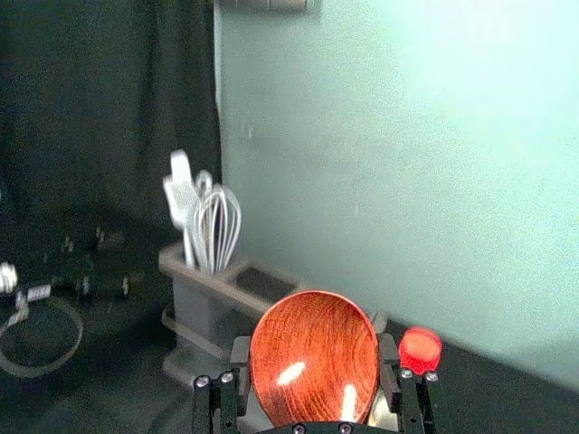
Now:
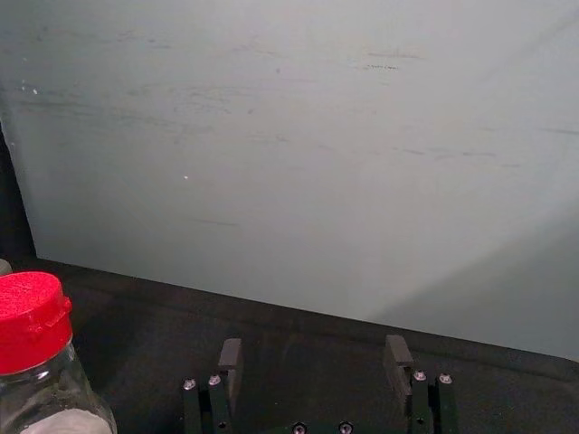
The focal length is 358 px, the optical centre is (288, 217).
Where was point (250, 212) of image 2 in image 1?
[407, 246]
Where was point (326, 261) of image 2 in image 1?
[470, 298]
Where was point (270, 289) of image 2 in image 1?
[412, 312]
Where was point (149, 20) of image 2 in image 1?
[351, 90]
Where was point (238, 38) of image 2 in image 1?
[424, 109]
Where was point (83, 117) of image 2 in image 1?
[282, 155]
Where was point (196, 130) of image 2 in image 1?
[373, 176]
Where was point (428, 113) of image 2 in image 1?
out of view
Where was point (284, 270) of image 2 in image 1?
[429, 299]
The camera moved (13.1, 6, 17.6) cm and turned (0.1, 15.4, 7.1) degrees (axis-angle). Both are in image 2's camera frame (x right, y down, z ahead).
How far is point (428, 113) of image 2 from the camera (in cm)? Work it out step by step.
Same point in image 1: out of view, so can't triangulate
Depth by eye ≈ 57.1 cm
